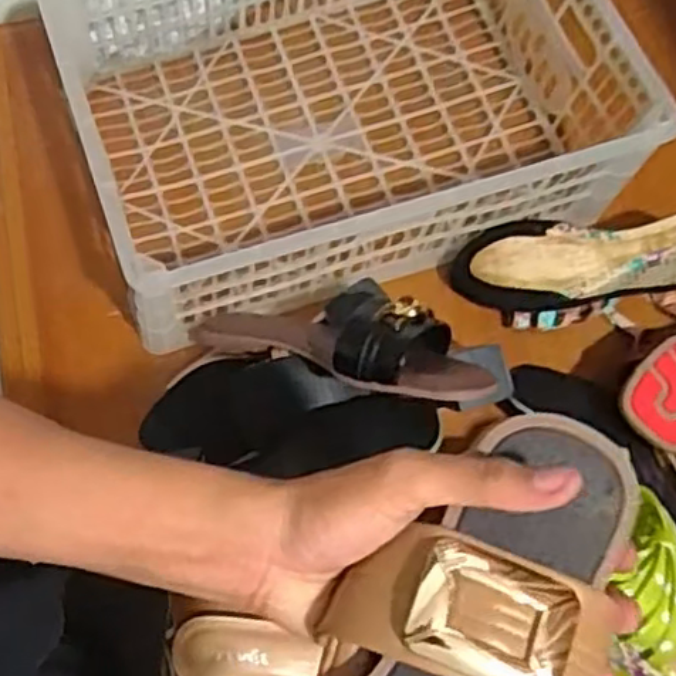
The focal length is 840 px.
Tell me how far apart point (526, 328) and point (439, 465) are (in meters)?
0.46

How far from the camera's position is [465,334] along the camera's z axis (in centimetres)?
77.3

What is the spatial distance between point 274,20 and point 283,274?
0.30 meters

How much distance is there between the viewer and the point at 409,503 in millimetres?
327

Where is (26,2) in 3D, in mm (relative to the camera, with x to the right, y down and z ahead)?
(-327, -352, 838)

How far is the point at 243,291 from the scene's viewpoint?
27.88 inches

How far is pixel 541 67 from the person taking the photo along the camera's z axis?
83.4cm

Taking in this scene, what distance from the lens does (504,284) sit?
0.75 meters

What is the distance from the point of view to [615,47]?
2.423ft

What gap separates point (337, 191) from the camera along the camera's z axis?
2.659 feet

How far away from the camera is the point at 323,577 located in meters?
0.35

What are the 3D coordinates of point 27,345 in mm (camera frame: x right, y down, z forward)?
(-286, 7, 728)

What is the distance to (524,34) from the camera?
84.0 cm

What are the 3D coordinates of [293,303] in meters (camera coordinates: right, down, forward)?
(-0.046, -0.031, 0.764)

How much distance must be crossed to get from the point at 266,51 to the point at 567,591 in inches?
26.25
